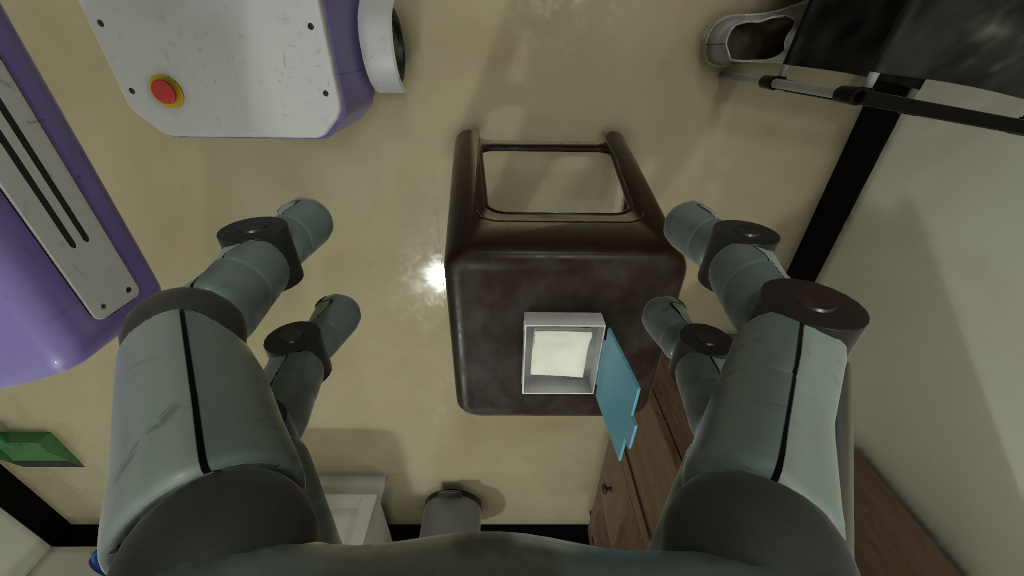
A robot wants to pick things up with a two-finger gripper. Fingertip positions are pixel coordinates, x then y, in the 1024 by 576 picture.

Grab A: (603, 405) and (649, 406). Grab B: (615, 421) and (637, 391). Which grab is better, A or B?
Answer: A

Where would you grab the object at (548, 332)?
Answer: [[600, 417], [647, 415]]

